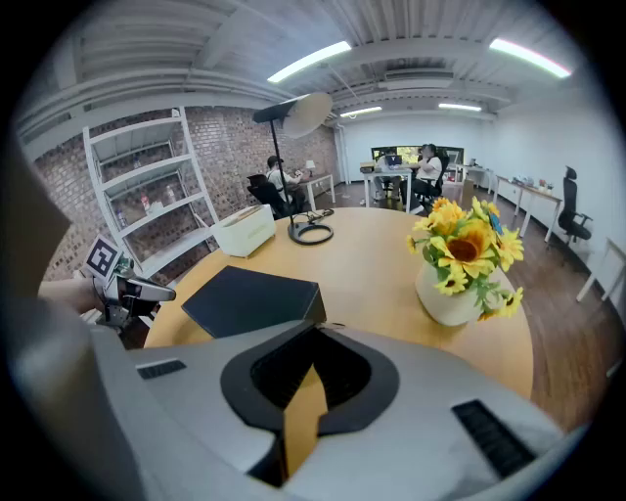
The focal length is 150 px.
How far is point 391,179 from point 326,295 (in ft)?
11.606

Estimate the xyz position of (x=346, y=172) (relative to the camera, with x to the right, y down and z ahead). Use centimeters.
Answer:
(121.8, -280.9, 514.4)

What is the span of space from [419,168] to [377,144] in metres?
2.946

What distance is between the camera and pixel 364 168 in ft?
6.919

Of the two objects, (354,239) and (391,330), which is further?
(354,239)

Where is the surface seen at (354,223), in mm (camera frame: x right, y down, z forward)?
(150, -89, 536)

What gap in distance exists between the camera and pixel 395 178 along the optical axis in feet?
9.265

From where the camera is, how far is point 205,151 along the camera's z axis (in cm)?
164.2

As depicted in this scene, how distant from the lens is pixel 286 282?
198mm

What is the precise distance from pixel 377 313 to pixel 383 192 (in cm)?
356.3

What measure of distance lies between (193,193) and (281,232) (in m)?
2.023

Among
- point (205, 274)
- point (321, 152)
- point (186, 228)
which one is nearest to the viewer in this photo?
point (205, 274)

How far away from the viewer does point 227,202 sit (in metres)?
2.089

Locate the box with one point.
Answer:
[248,298]

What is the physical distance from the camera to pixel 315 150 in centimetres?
386.8

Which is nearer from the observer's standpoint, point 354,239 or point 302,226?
point 354,239

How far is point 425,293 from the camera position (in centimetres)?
19.3

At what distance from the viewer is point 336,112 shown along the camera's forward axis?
3.711 m
